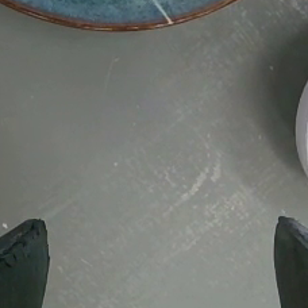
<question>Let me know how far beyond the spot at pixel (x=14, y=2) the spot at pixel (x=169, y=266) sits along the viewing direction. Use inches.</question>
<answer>3.0 inches</answer>
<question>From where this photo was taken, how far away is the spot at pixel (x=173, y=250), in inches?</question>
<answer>11.6 inches</answer>
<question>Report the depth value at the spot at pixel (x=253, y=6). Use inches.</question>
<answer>10.6 inches</answer>
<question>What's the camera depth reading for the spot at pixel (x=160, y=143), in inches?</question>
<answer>11.0 inches</answer>
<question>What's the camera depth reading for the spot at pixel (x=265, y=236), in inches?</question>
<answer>11.8 inches</answer>
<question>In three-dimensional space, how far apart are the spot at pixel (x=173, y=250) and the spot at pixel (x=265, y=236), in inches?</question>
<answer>2.1 inches</answer>
